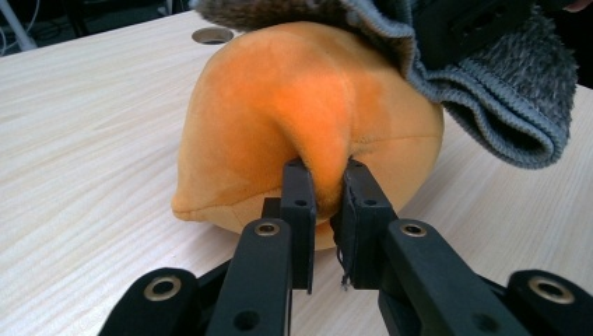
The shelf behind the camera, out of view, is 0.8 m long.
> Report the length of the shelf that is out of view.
The shelf is 0.8 m long.
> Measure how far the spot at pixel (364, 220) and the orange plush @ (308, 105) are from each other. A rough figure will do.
~4 cm
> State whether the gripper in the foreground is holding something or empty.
The gripper is holding something, with soft fabric pinched between its jaws.
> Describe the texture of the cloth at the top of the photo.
The cloth has a fuzzy, fluffy texture with a stitched edge.
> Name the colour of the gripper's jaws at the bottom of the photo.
The gripper's jaws are black.
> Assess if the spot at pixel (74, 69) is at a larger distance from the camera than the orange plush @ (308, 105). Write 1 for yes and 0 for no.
1
